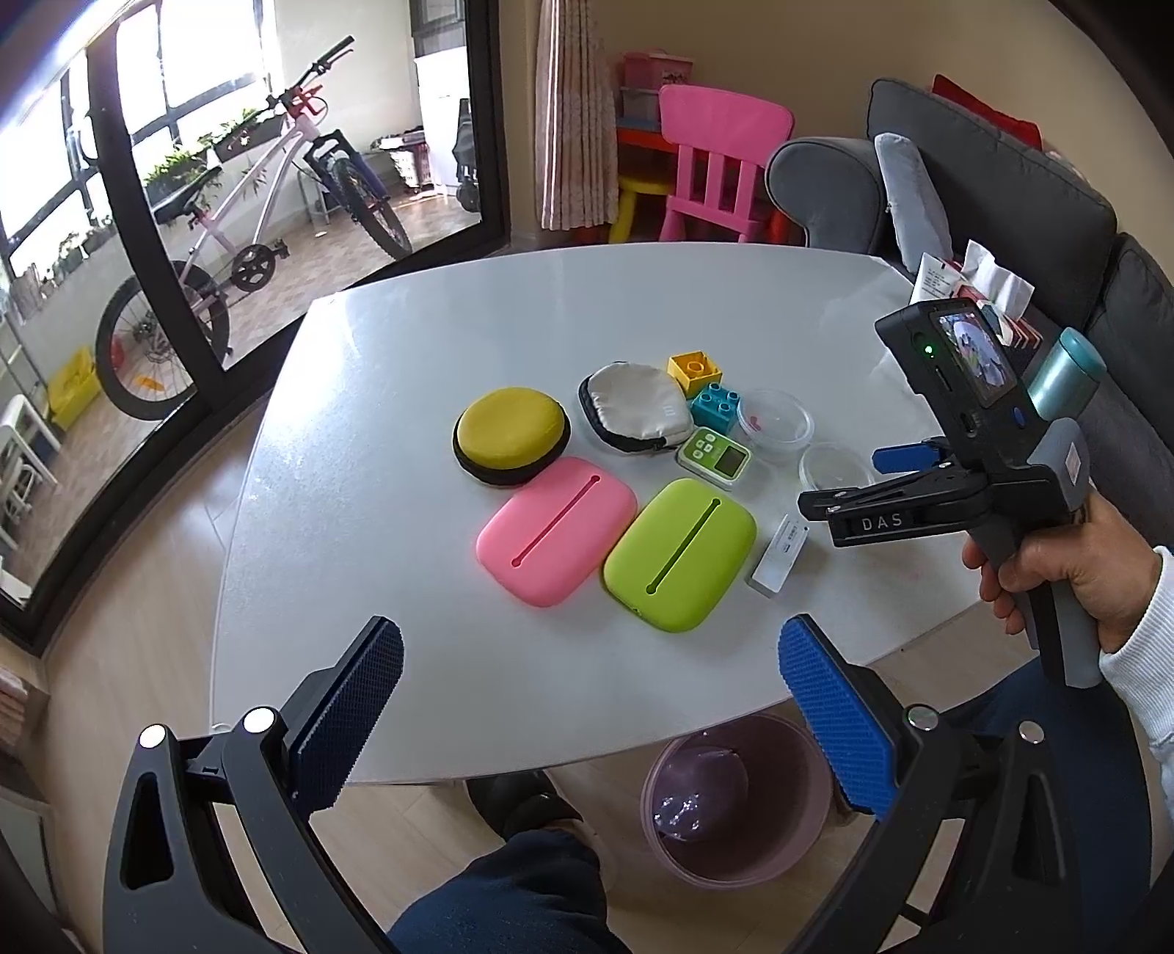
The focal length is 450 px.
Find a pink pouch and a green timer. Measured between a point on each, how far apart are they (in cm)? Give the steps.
Pink pouch: pixel (552, 534), depth ≈ 26.1 cm
Green timer: pixel (711, 455), depth ≈ 30.8 cm
Difference across the image ≈ 11.8 cm
Depth difference = 30.8 - 26.1 = 4.7 cm
Total distance = √(difference across the image² + depth difference²) = √(11.8² + 4.7²) = 12.7 cm
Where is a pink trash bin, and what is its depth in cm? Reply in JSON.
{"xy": [739, 820], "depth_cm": 49.1}
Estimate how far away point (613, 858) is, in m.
0.486
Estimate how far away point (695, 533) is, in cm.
26.2
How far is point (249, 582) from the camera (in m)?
0.252
